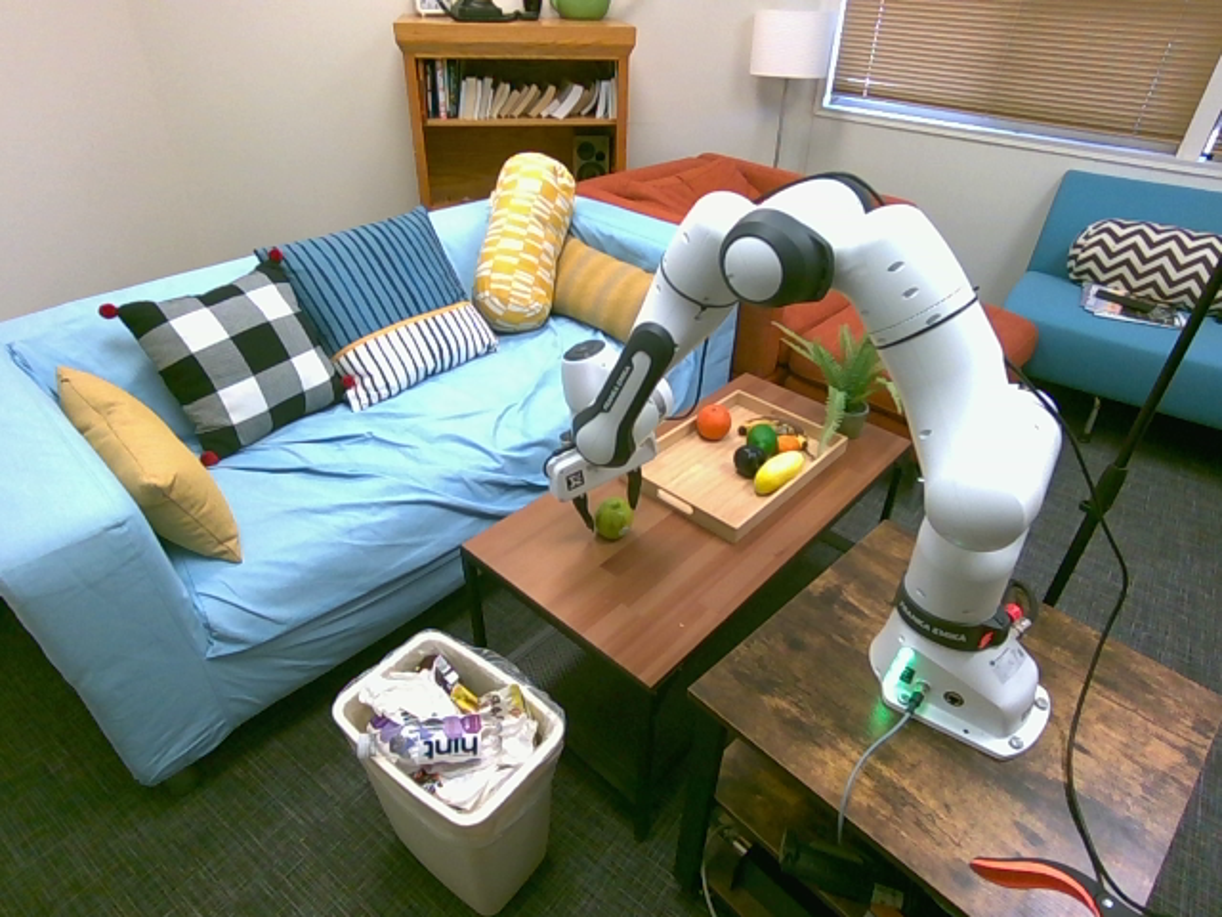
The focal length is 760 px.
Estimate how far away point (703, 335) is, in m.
0.977
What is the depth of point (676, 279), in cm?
93.2
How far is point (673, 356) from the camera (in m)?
0.970
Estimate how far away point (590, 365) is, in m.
1.134
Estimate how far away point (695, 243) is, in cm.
89.4
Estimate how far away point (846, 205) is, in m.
0.816
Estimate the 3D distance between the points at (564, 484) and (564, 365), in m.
0.206
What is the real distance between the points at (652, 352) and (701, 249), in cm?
14.5
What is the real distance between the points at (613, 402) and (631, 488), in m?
0.336
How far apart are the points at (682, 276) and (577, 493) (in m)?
0.470
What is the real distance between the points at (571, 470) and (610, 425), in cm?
21.0
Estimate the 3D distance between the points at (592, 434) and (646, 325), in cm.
18.5
